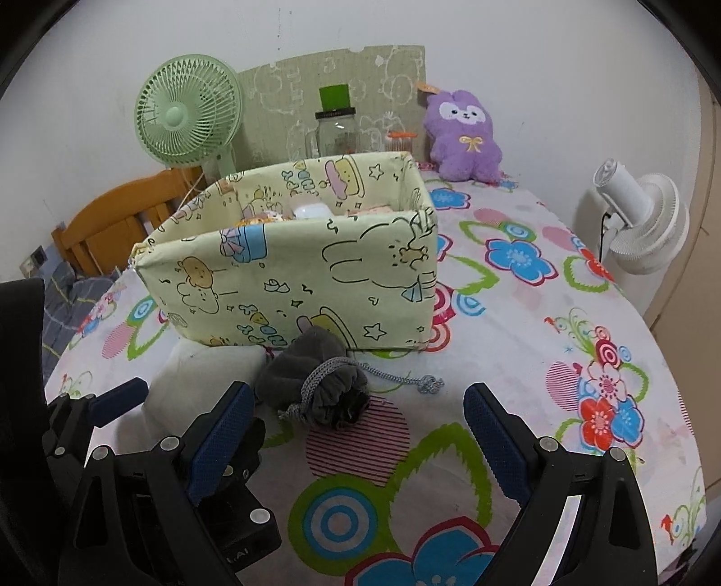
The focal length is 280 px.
1. At what distance from the camera does the box seen at [293, 279] appear? In inches, please. Reply in plain English.
5.7 inches from the camera.
2. how far apart the box seen at [293, 279] and the purple plush seen at [464, 135]
In inches, please. Reply in plain English.
The distance is about 17.2 inches.
3. How far from the camera would you say the purple plush seen at [464, 135] is? In inches, please. Reply in plain English.
15.3 inches, roughly.
4. Need to know the nearer one: the point at [179, 279] or the green desk fan seen at [187, 116]. Reply in plain English.
That's the point at [179, 279].
5. The green desk fan seen at [187, 116] to the grey drawstring pouch seen at [321, 386], how far? In inches, please. Reply in plain English.
About 17.7 inches.
6. What is the depth value of the grey drawstring pouch seen at [321, 386]? In inches, please. Reply in plain English.
Roughly 5.0 inches.
7. Check which of the point at [143, 207] and the point at [250, 321] is farther from the camera. Reply in plain English.
The point at [143, 207] is further.
